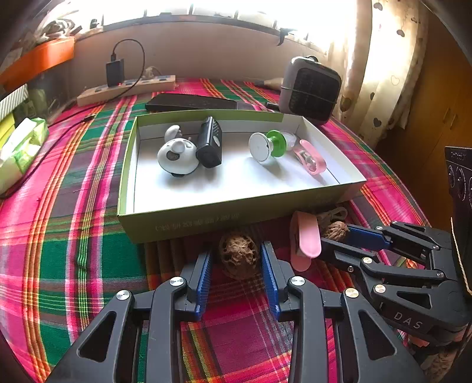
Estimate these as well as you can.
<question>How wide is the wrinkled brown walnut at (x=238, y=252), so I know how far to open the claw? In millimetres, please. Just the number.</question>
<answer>24</answer>
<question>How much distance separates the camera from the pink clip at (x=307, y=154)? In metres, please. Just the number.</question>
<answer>0.205</answer>
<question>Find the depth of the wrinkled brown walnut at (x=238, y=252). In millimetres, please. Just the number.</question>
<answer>105</answer>
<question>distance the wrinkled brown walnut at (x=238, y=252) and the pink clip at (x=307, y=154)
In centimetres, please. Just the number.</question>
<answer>15.8</answer>
